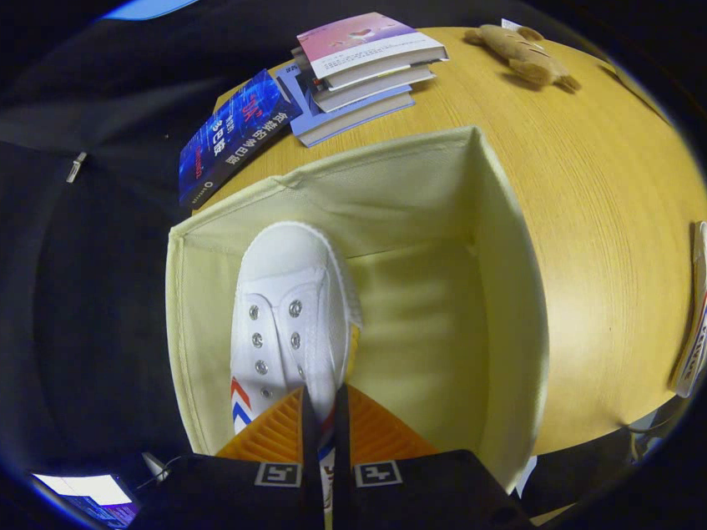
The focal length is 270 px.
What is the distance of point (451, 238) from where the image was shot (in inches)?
9.61

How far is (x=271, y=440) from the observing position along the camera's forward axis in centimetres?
8.1

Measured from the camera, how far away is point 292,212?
0.164 metres

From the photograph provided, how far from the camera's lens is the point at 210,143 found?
0.386 m

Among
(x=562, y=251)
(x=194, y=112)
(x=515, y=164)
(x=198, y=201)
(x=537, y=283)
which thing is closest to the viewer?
(x=537, y=283)

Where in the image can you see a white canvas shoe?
(286, 318)

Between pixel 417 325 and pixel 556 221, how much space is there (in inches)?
7.69

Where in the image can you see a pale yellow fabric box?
(513, 305)

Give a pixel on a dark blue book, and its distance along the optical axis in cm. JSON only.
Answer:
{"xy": [234, 135], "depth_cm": 34.1}

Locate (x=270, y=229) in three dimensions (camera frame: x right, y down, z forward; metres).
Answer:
(-0.054, -0.027, 0.174)

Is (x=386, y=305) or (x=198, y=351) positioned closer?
(x=198, y=351)

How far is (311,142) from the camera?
34.8cm

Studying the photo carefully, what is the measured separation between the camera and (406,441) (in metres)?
0.082

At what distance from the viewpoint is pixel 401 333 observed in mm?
260

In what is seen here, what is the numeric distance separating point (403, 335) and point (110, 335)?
78.3 cm

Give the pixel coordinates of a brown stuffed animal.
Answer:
(522, 53)

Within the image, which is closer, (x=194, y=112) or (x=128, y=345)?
(x=128, y=345)

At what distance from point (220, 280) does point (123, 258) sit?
703 millimetres

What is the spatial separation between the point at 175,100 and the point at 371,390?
3.180 ft

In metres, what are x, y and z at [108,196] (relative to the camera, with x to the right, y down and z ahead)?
(-0.735, -0.265, 0.562)

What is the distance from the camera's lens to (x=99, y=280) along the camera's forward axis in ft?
1.709

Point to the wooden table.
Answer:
[605, 214]
